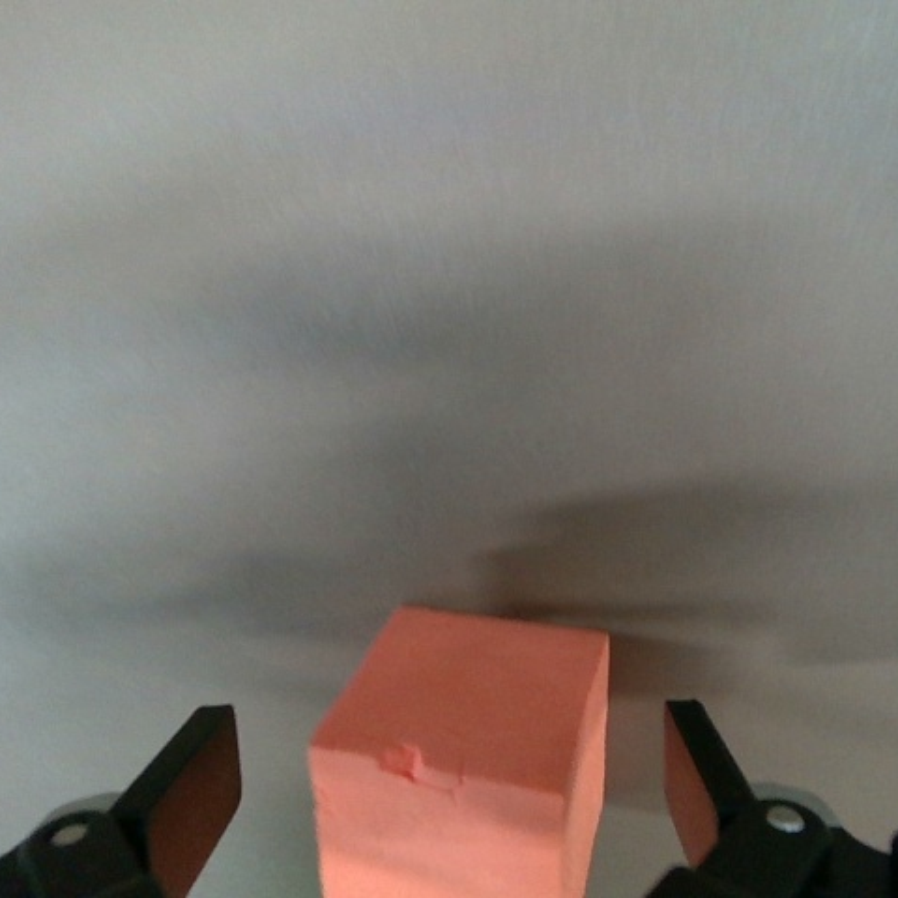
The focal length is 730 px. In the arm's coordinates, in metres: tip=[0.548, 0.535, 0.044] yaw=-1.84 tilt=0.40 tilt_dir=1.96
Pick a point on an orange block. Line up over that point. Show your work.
Orange block: pixel (459, 767)
Going straight down, the gripper lands at: (452, 715)
Offset right in the picture: about 0.010 m
Offset up in the picture: about 0.006 m (measured in the arm's xy plane; from this camera angle, the point appears below the landing spot)
Picture right, in the arm's axes = (cos(yaw), sin(yaw)) = (cos(-1.84), sin(-1.84)) = (-0.266, -0.964)
Picture up, in the arm's axes = (-sin(yaw), cos(yaw)) = (0.964, -0.266)
Move = offset right * picture right + offset up * picture up = 0.010 * (-0.266, -0.964) + 0.006 * (0.964, -0.266) = (0.003, -0.011) m
Goal = tip + move = (0.548, 0.535) + (0.003, -0.011) = (0.551, 0.524) m
Distance to move = sqrt(0.003^2 + (-0.011)^2) = 0.011 m
Already lined up (within 0.02 m)? 0.011 < 0.02, so yes
